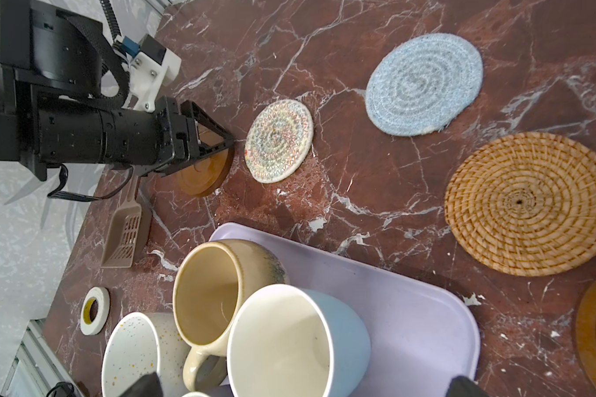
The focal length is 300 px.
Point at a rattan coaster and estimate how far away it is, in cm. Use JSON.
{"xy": [534, 194], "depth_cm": 22.6}
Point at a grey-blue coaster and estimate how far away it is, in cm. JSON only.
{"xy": [425, 82], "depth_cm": 29.3}
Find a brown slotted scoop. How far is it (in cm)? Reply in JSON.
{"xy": [118, 256], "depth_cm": 49.6}
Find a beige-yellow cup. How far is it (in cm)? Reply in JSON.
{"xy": [206, 314], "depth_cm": 28.9}
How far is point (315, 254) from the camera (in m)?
0.311
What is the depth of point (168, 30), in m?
0.641
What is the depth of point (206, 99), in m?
0.498
